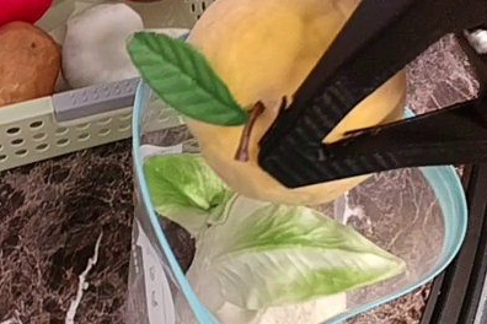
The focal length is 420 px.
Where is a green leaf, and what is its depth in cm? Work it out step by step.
Pixel: (176, 70)
Opposite edges: (165, 102), (206, 61)
Apparent size = sqrt((206 - 165)^2 + (102 - 61)^2) = 58 px
Physical size ≈ 1.6 cm
Depth = focal length * physical size / apparent size = 420 * 1.6 / 58 = 11.6 cm
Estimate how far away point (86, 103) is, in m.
0.214
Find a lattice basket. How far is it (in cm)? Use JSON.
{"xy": [11, 136], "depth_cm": 23.0}
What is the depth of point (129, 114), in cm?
26.5
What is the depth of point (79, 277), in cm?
25.6
